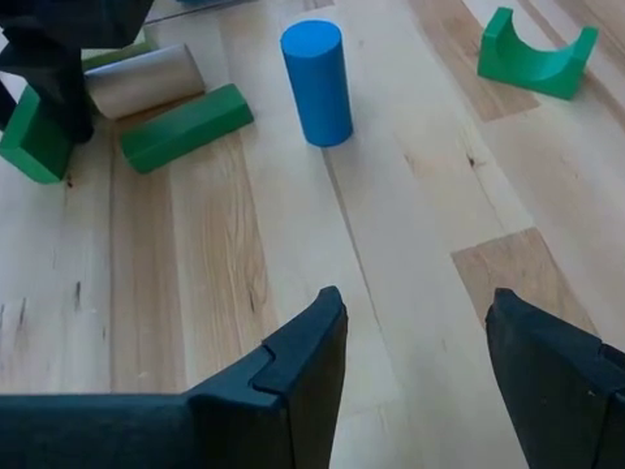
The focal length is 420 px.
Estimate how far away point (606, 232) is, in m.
0.206
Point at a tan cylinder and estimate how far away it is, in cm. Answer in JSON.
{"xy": [145, 80], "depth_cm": 24.9}
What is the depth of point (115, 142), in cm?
25.8
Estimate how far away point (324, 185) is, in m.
0.231
